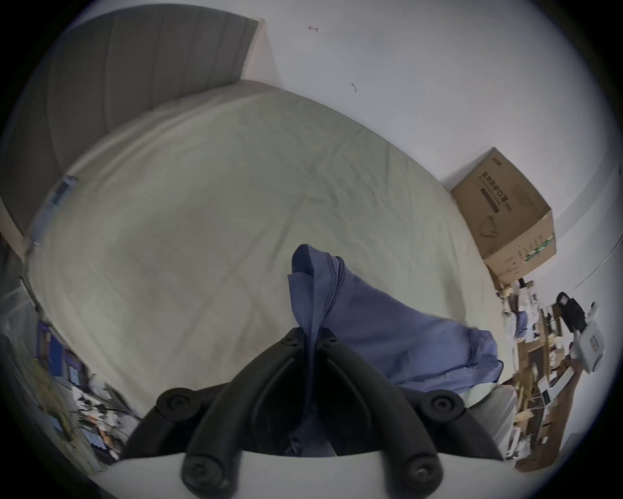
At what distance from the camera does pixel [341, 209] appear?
Depth: 34.3 cm.
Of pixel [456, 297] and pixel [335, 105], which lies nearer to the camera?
Pretty sure it's pixel [456, 297].
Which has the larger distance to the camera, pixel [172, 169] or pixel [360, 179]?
Farther: pixel [360, 179]
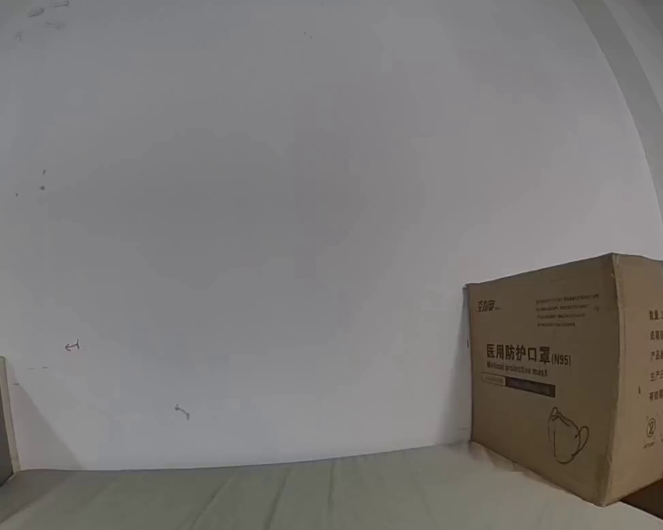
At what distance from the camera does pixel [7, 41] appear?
Depth: 109.5 cm.
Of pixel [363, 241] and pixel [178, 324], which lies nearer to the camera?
Pretty sure it's pixel [178, 324].
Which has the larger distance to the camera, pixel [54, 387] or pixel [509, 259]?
Farther: pixel [509, 259]
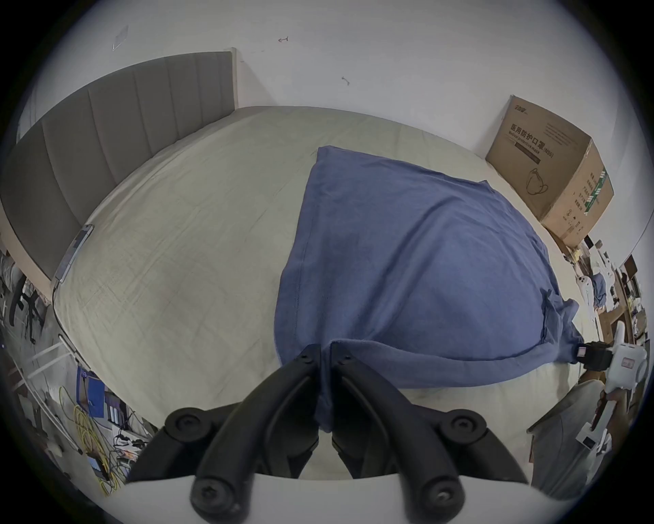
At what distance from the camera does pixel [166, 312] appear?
Depth: 15.4 cm.
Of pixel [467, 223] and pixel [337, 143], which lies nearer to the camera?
Pretty sure it's pixel [467, 223].
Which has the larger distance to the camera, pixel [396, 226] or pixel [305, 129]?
Farther: pixel [305, 129]
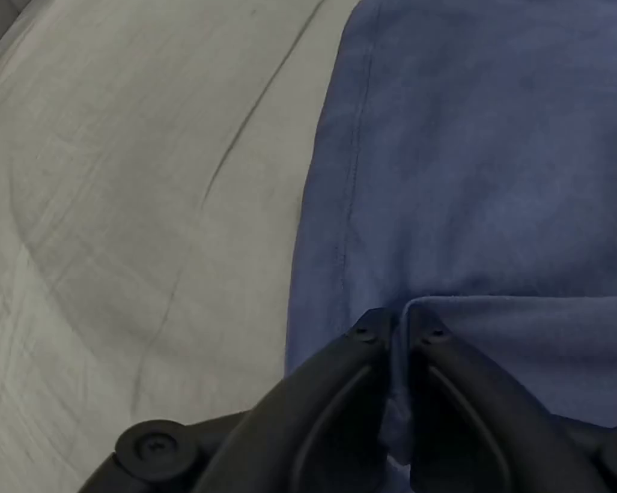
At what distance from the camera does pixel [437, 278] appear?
Depth: 10.6 cm.
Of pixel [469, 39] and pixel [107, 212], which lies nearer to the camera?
Pretty sure it's pixel [469, 39].
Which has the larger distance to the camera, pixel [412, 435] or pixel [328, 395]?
Farther: pixel [412, 435]
